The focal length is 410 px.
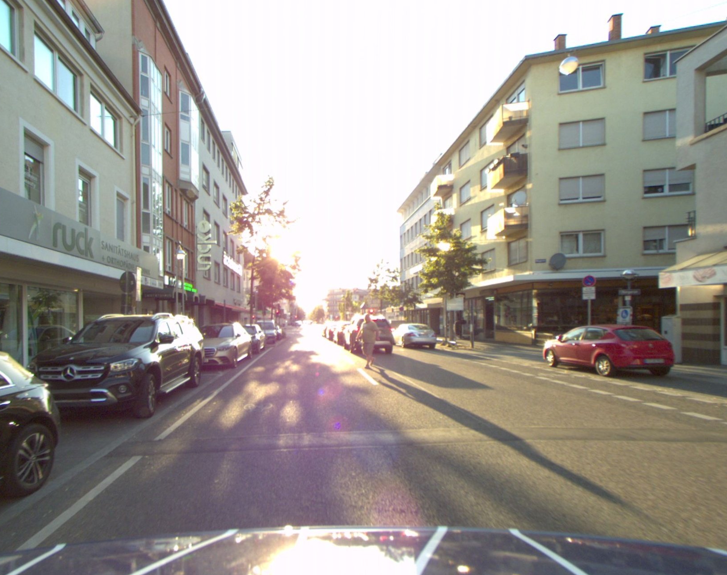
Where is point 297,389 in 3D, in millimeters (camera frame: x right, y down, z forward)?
(-1579, 2413, 9279)

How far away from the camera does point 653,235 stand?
24.6 meters

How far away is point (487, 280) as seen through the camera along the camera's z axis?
3111cm

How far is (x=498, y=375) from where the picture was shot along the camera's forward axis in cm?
1253

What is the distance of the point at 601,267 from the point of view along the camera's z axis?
80.9ft

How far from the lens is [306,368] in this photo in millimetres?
13349

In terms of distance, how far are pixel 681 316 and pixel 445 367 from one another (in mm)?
8152

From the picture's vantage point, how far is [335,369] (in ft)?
42.6

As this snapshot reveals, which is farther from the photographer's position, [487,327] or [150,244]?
[487,327]

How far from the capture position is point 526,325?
29294mm

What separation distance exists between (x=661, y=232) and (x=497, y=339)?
10213 mm

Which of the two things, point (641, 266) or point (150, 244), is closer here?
point (150, 244)

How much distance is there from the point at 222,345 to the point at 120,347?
5693mm

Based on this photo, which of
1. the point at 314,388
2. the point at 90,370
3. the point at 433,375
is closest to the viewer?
the point at 90,370

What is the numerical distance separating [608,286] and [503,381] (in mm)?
16502

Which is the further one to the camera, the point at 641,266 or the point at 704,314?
the point at 641,266

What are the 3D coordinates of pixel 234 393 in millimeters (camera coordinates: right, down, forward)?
(-3028, 2467, 8978)

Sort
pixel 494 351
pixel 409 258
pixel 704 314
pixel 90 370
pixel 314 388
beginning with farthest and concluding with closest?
pixel 409 258, pixel 494 351, pixel 704 314, pixel 314 388, pixel 90 370

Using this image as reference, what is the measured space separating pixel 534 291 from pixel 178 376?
2172 cm

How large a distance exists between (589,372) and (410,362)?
18.4 feet

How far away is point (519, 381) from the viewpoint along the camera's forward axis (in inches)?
440

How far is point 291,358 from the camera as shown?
16982mm

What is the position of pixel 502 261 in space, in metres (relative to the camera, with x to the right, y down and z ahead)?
(8.91, -1.59, 28.89)
